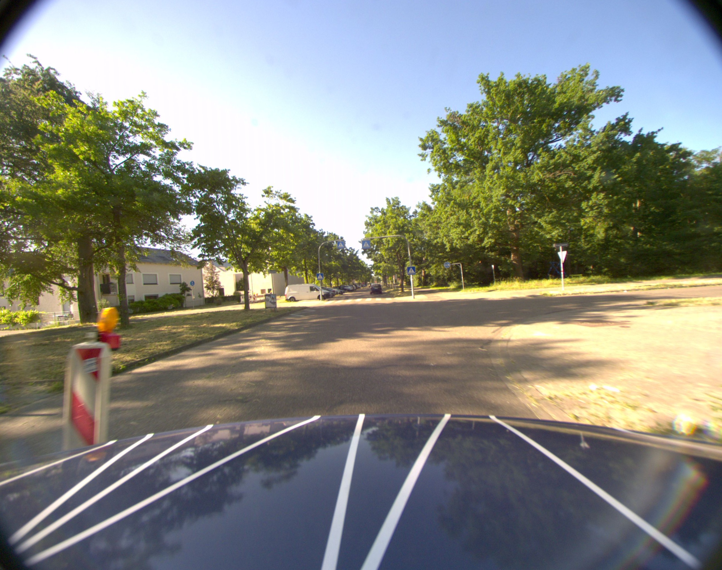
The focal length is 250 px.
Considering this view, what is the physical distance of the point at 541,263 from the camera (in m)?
46.9

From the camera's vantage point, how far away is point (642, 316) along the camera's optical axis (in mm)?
8032

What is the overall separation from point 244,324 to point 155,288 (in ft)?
111

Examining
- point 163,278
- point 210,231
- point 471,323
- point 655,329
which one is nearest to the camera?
point 655,329

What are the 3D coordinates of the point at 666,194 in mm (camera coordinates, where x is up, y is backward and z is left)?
(9995, -27203, -32626)

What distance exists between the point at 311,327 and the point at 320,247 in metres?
23.6

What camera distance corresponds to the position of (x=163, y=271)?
3706 cm

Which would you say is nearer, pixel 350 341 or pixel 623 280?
pixel 350 341

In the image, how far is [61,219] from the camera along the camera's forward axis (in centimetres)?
947

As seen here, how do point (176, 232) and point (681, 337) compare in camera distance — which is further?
point (176, 232)

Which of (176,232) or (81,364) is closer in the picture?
(81,364)

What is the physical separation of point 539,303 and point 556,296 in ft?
13.5

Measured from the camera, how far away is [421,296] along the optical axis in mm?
25395

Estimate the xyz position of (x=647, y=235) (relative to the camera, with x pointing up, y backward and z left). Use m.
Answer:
(6.37, -30.85, -34.71)

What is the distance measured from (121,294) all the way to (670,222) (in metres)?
47.8

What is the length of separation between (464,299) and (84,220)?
22012 mm

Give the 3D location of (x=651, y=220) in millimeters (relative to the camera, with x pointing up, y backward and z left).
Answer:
(7061, -26751, -30559)

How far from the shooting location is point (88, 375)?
1.75m

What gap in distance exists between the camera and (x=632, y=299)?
12.0 m

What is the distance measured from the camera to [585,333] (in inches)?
256

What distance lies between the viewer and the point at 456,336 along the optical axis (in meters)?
7.46

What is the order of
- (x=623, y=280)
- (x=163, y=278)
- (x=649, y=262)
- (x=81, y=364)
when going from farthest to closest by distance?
(x=163, y=278), (x=649, y=262), (x=623, y=280), (x=81, y=364)

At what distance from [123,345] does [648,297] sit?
22.3 metres
